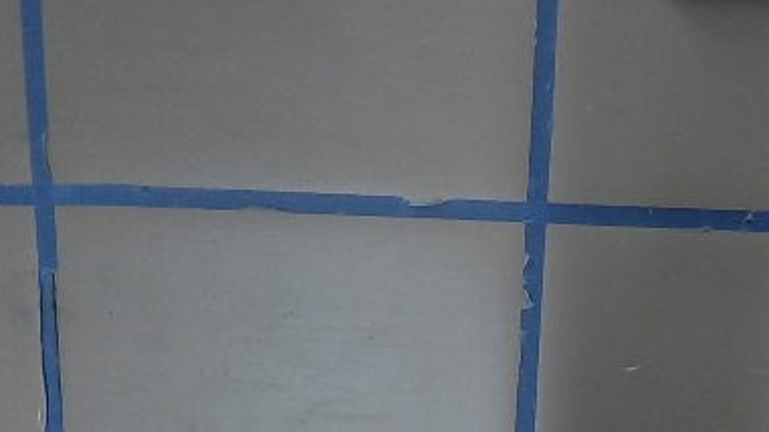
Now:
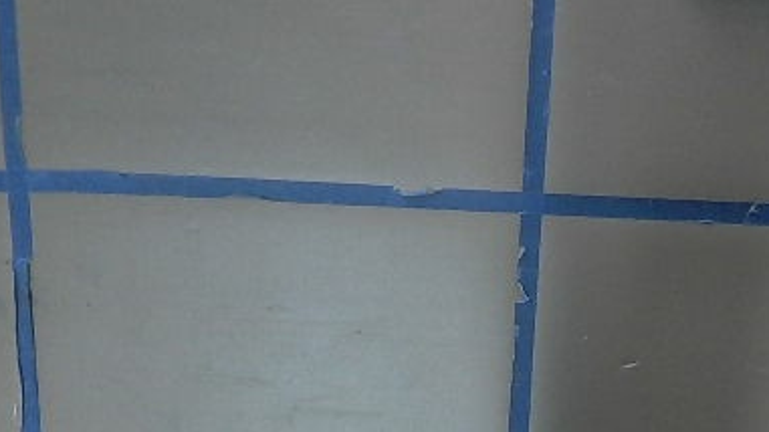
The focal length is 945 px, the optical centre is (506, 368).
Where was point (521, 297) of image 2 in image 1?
[527, 303]
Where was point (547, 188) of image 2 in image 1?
[551, 198]
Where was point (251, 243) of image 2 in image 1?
[266, 252]
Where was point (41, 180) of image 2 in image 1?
[66, 194]
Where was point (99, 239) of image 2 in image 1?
[121, 249]
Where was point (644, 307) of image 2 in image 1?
[645, 312]
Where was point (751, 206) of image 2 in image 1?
[748, 214]
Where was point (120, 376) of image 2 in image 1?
[140, 382]
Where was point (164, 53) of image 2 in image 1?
[183, 72]
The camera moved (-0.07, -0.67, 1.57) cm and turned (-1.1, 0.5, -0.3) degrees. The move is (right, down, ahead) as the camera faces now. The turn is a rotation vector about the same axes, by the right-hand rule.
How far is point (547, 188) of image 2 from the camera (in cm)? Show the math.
In image 1: (551, 198)
Lens distortion: small
Corrected for the turn = (551, 198) rotated by (1.1, -0.5, 0.3) degrees = (544, 179)
Shift in y = 179 - 188 = -9 px, too small to triangulate
Depth by eye: about 43.0 cm
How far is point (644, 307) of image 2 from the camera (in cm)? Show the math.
In image 1: (645, 312)
Lens distortion: small
Corrected for the turn = (645, 312) rotated by (1.1, -0.5, 0.3) degrees = (637, 295)
Shift in y = 295 - 307 = -12 px
Pixels from centre = 295 - 368 = -73 px
Depth = (focal length * move down - pixels from centre * move ahead) / shift = (945 * (-0.67) - (-73) * 1.57) / (-12) = (-633.15 - (-114.61)) / (-12) = -518.54 / (-12) = 43.2 cm
